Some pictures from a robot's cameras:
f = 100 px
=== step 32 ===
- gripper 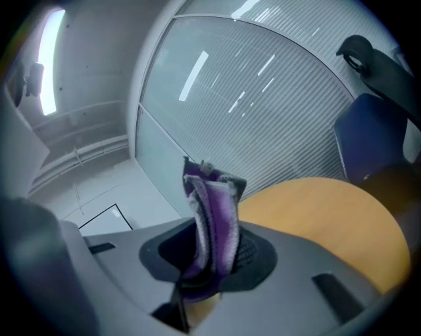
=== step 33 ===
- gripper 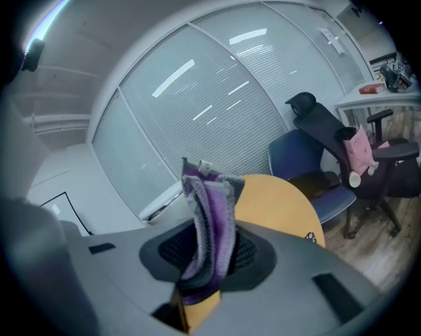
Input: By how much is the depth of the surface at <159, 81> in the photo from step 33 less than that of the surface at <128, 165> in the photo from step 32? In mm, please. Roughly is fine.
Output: 962 millimetres
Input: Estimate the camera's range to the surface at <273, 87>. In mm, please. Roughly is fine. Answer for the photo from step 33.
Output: approximately 583 millimetres
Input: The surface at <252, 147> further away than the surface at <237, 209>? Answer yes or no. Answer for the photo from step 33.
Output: yes
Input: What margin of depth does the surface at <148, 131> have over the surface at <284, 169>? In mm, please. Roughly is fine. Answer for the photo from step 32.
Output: approximately 573 millimetres
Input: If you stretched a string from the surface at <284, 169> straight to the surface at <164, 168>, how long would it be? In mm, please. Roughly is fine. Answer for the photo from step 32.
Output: approximately 1216 millimetres
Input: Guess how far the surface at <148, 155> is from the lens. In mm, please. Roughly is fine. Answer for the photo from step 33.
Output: approximately 910 millimetres
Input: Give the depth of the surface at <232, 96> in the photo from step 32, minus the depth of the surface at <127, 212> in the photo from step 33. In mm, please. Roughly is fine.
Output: -660 millimetres
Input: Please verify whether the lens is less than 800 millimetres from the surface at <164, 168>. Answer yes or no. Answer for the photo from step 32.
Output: no
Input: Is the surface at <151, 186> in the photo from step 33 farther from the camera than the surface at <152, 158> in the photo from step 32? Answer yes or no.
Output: no
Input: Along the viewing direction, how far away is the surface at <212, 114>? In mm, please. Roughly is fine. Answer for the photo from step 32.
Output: approximately 615 millimetres
